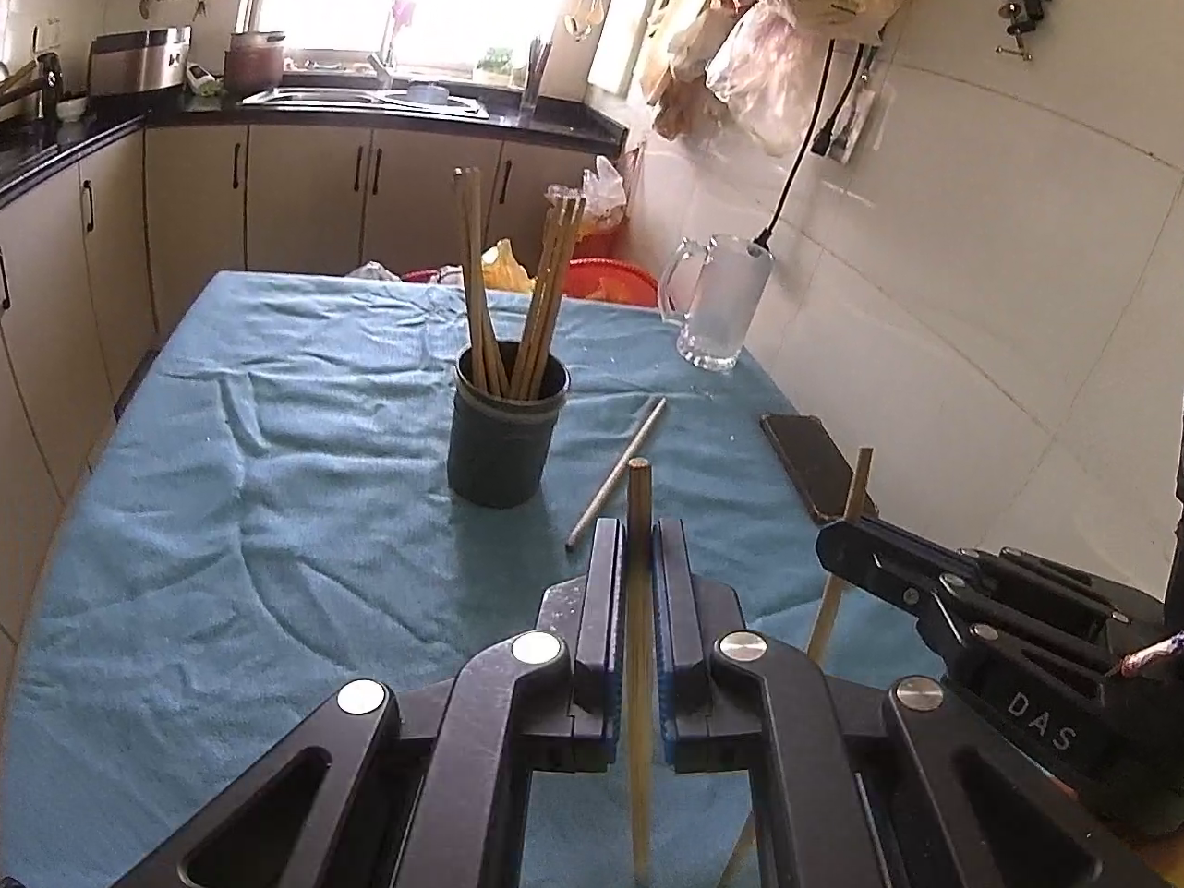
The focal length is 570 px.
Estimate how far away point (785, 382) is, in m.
0.876
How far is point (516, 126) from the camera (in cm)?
145.1
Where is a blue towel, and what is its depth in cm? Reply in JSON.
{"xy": [266, 541], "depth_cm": 31.2}
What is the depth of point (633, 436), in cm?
54.1
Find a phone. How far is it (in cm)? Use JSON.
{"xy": [805, 445], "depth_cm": 59.5}
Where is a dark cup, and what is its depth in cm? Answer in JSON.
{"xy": [497, 441], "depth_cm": 37.7}
